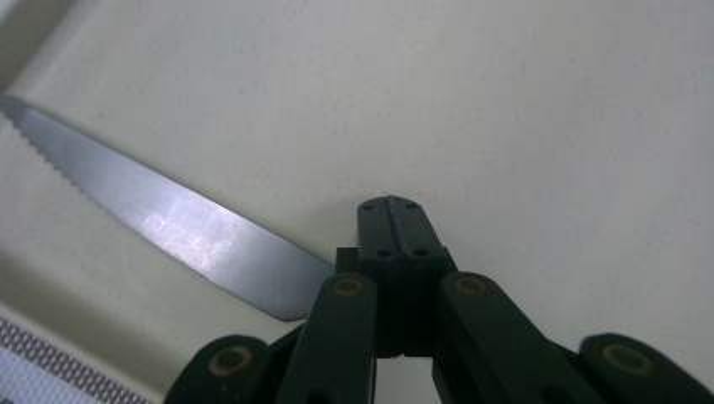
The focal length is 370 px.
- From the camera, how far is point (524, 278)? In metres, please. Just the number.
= 0.139
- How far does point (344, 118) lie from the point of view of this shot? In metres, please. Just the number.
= 0.136
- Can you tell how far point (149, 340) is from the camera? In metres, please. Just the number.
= 0.128
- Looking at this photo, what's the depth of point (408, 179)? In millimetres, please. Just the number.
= 137
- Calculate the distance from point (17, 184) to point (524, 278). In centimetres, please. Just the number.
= 18.5
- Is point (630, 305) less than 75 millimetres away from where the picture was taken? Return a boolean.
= false
